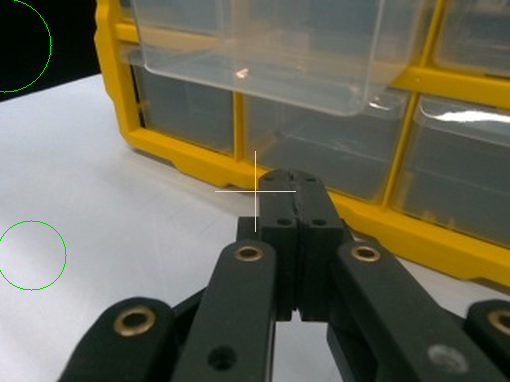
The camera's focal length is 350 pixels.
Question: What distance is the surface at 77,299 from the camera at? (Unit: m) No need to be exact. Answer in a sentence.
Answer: In this image, the depth of the surface at 77,299 is roughly 0.20 metres.

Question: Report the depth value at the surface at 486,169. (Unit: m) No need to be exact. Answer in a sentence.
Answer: The estimated depth of the surface at 486,169 from the camera is 0.19 metres.

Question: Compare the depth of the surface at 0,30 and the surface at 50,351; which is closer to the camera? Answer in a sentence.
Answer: Between the surface at 50,351 and the surface at 0,30, the nearer to the camera turns out to be the surface at 50,351.

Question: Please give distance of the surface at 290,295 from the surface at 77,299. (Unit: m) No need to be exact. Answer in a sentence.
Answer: The distance separating the surface at 290,295 and the surface at 77,299 is roughly 0.17 metres.

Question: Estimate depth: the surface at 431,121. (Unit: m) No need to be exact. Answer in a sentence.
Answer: Looking through the camera, the surface at 431,121 is about 0.18 metres away.

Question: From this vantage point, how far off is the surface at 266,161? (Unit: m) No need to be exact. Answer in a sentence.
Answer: The surface at 266,161 appears at a camera distance of 0.27 metres.

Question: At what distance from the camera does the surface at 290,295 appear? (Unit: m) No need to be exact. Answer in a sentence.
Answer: Looking through the camera, the surface at 290,295 is about 0.09 metres away.

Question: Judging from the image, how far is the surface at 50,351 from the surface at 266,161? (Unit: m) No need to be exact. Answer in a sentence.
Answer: Going straight from the surface at 50,351 to the surface at 266,161 covers 0.18 metres.

